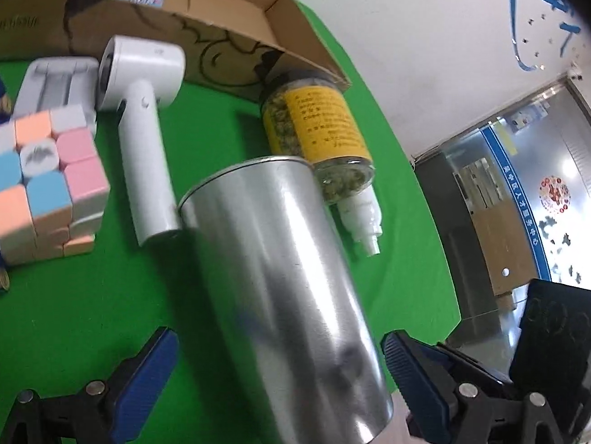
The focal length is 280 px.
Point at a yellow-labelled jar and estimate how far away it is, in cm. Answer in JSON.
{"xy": [318, 129], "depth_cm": 21.3}
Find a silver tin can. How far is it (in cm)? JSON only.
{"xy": [287, 314], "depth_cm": 12.6}
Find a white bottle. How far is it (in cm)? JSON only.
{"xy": [362, 219], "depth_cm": 27.4}
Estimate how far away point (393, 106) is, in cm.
134.2
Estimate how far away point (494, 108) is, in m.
1.33
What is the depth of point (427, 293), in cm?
41.7
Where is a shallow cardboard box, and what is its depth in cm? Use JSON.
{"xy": [232, 43], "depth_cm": 18.8}
